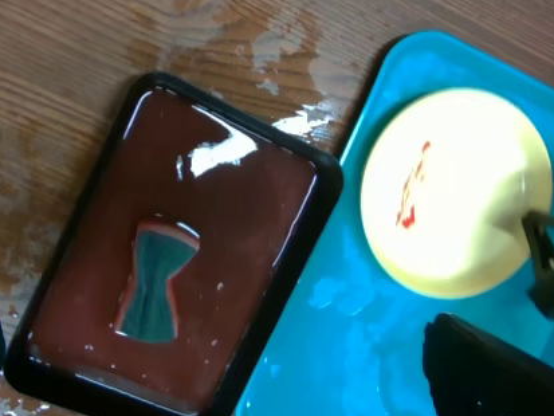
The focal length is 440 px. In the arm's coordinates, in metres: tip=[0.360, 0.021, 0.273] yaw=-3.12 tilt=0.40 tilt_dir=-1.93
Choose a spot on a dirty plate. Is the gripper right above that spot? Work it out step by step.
Dirty plate: pixel (455, 191)
Going straight down, the gripper lands at: (162, 190)
Error right in the picture ≈ 0.272 m
Error up in the picture ≈ -0.002 m
Picture right, in the arm's axes = (cos(yaw), sin(yaw)) = (cos(-3.12), sin(-3.12)) = (-1.000, -0.022)
Picture up, in the arm's axes = (-sin(yaw), cos(yaw)) = (0.022, -1.000)
Move = error right × picture right + error up × picture up = 0.272 × (-1.000, -0.022) + (-0.002) × (0.022, -1.000) = (-0.272, -0.004) m
Goal = tip + move = (0.360, 0.021) + (-0.272, -0.004) = (0.088, 0.017) m
Length of the move = √((-0.272)² + (-0.004)²) = 0.272 m
Lined up (within 0.02 m)? 0.272 ≥ 0.02, so no
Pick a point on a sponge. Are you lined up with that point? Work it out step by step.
Sponge: pixel (153, 277)
Going straight down, the gripper lands at: (162, 190)
Error right in the picture ≈ -0.008 m
Error up in the picture ≈ -0.074 m
Picture right, in the arm's axes = (cos(yaw), sin(yaw)) = (cos(-3.12), sin(-3.12)) = (-1.000, -0.022)
Picture up, in the arm's axes = (-sin(yaw), cos(yaw)) = (0.022, -1.000)
Move = error right × picture right + error up × picture up = -0.008 × (-1.000, -0.022) + (-0.074) × (0.022, -1.000) = (0.006, 0.074) m
Goal = tip + move = (0.360, 0.021) + (0.006, 0.074) = (0.366, 0.095) m
Length of the move = √(0.006² + 0.074²) = 0.074 m
Lined up (within 0.02 m)? 0.074 ≥ 0.02, so no
